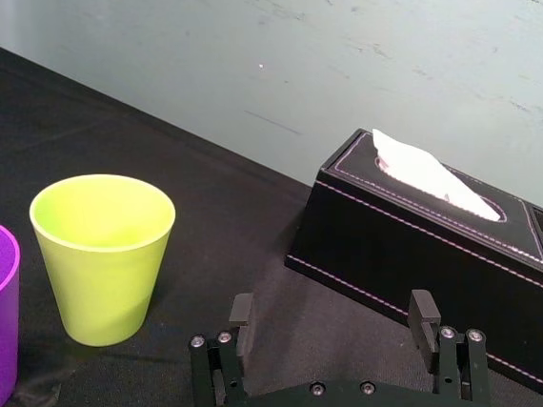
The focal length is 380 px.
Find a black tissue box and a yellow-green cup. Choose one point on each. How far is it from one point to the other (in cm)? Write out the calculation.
Black tissue box: at (524, 278), depth ~ 24.9 cm
Yellow-green cup: at (102, 226), depth ~ 21.5 cm
Difference across the image ~ 26.5 cm
Depth difference = 24.9 - 21.5 = 3.4 cm
Distance = sqrt(difference across the image**2 + depth difference**2) = sqrt(26.5**2 + 3.4**2) = 26.7 cm
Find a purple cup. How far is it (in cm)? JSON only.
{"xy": [10, 248], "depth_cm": 15.2}
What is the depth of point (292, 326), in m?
0.267
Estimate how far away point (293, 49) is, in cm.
63.0
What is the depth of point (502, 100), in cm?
55.7
